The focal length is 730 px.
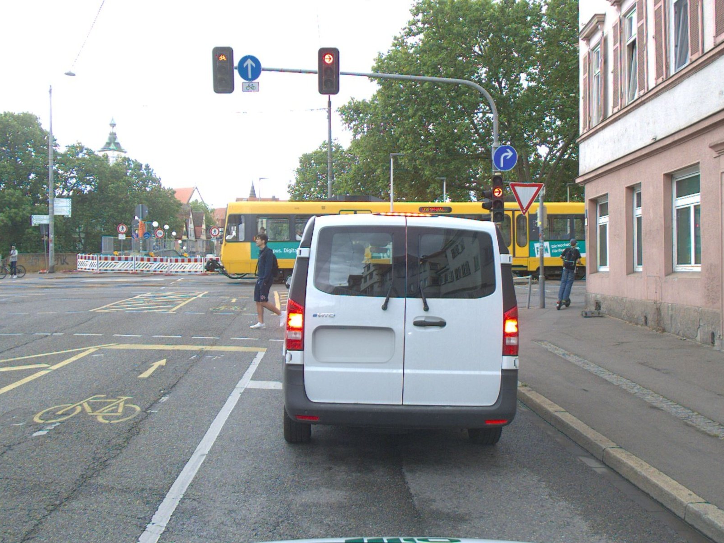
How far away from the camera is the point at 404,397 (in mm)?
5458

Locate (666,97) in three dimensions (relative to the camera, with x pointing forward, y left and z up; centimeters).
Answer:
(1393, -582, 317)

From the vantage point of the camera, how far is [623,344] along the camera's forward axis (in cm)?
1251

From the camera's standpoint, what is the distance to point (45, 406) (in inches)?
297

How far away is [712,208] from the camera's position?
12.1 m

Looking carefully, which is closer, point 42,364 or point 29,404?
point 29,404

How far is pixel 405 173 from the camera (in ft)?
148

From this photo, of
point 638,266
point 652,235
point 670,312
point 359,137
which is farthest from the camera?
point 359,137

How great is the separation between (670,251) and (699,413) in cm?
728

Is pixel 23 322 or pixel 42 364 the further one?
pixel 23 322

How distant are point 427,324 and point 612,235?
1314 cm

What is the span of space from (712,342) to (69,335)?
11079 millimetres

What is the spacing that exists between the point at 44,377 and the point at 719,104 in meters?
10.8

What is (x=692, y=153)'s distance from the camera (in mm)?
12813

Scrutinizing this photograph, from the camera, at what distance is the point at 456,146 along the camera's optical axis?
43447 millimetres

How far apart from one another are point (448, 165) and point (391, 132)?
14.0 ft

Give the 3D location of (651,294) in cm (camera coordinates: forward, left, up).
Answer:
(1492, -592, -45)

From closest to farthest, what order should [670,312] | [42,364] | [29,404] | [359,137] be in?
[29,404] → [42,364] → [670,312] → [359,137]

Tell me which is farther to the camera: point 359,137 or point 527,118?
point 359,137

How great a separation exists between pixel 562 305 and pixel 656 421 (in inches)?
552

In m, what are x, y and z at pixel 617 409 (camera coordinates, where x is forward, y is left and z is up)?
(7.38, -2.58, -1.33)

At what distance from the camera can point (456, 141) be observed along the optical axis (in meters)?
42.4

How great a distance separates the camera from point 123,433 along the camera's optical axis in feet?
21.3
